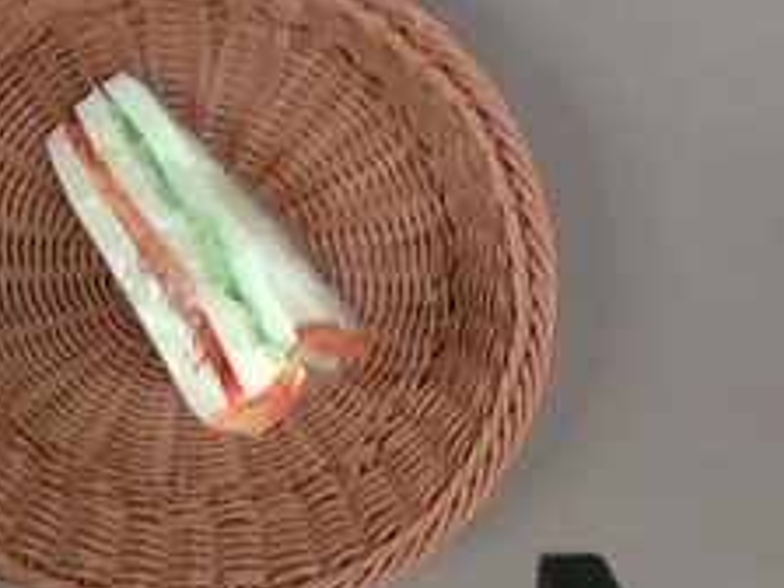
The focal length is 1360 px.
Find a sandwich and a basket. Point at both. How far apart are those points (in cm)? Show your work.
Sandwich: pixel (243, 316), depth ≈ 46.3 cm
Basket: pixel (8, 400), depth ≈ 58.7 cm
Offset across the image ≈ 12.1 cm
Depth offset = 58.7 − 46.3 = 12.4 cm
Total distance = √(offset across the image² + depth offset²) = √(12.1² + 12.4²) = 17.3 cm
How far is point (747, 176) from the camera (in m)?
0.56
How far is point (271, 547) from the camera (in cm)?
57.5
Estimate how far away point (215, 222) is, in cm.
48.7
